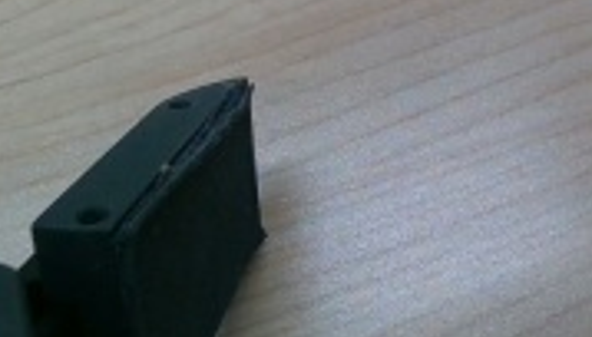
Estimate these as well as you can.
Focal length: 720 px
What's the range from the camera to the spot at (84, 133)? Answer in a sentence.
=> The camera sees the spot at (84, 133) at a depth of 12.1 centimeters.
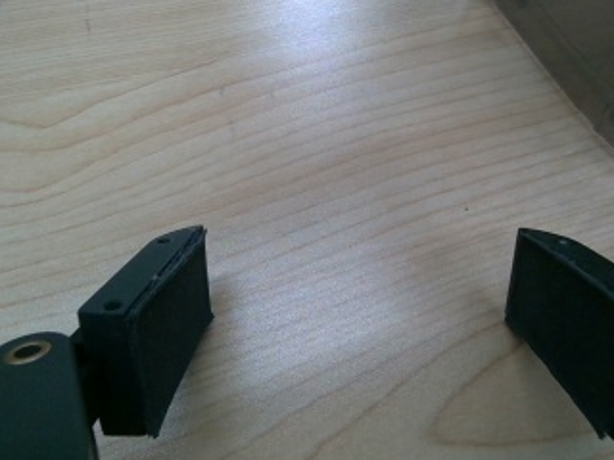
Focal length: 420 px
What's the range from the camera to the spot at (486, 158)? Answer in a sentence.
=> The camera sees the spot at (486, 158) at a depth of 12.6 centimeters.
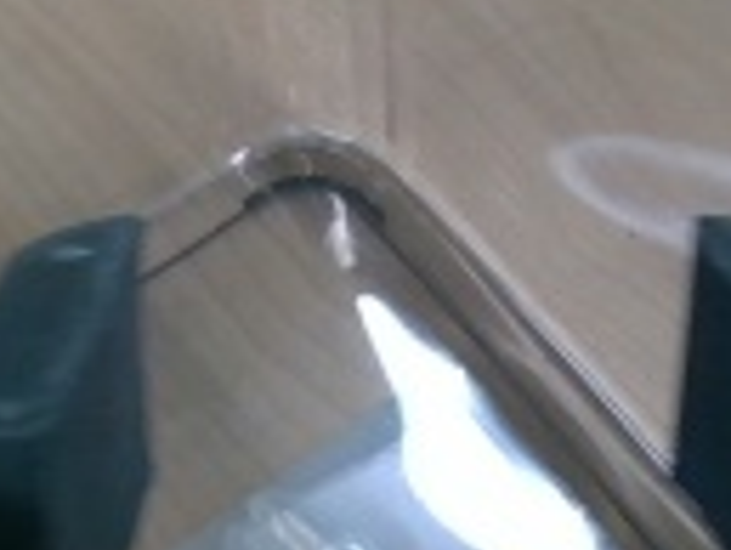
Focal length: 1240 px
What's the range from the camera to the spot at (93, 467)? Answer in a sentence.
=> The camera sees the spot at (93, 467) at a depth of 8.2 centimeters.
